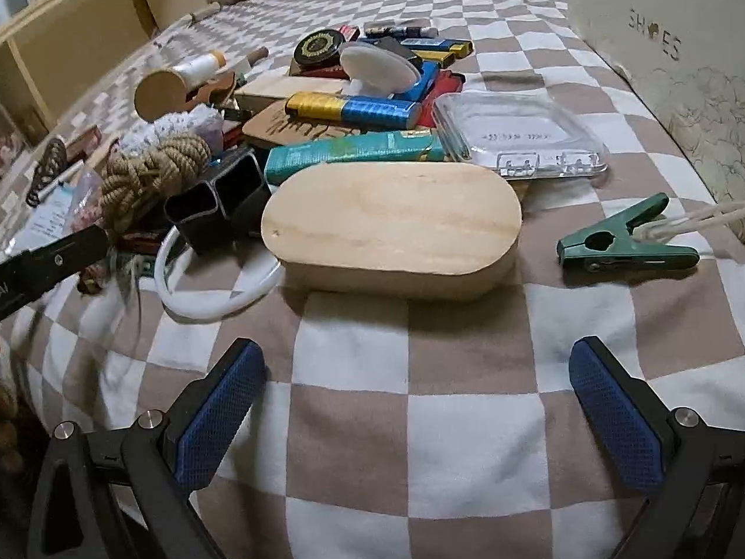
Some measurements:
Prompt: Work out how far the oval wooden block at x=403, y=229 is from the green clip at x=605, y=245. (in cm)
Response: 7.0 cm or so.

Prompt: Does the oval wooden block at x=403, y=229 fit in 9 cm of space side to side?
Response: Yes.

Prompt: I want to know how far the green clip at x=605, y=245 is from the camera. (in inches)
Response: The camera is 4.5 in from the green clip at x=605, y=245.

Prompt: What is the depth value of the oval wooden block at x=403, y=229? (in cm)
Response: 11.2 cm from the camera.

